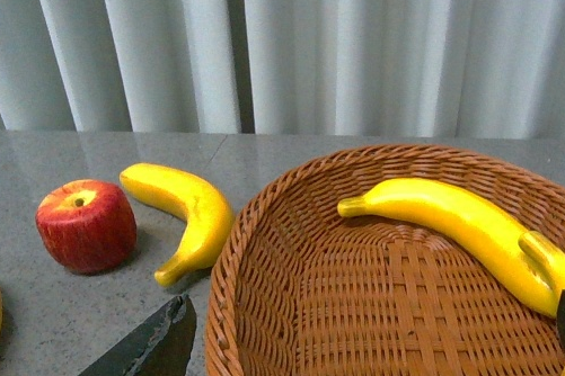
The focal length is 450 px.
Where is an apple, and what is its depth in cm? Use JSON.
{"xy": [84, 220], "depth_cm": 33.0}
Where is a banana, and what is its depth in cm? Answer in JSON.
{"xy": [169, 189], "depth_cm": 40.9}
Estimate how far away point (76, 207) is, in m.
0.335
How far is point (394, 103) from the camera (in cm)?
63.9
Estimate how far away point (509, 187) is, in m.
0.373
